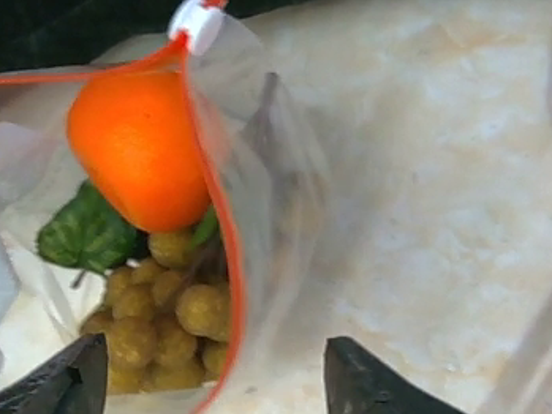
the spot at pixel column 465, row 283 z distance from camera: 0.387 metres.
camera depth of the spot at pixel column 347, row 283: 0.404 metres.
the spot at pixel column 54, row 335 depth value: 0.450 metres.
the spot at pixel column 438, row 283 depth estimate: 0.391 metres.
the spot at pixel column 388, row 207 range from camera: 0.406 metres.
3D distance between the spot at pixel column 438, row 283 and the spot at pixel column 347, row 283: 0.057 metres.
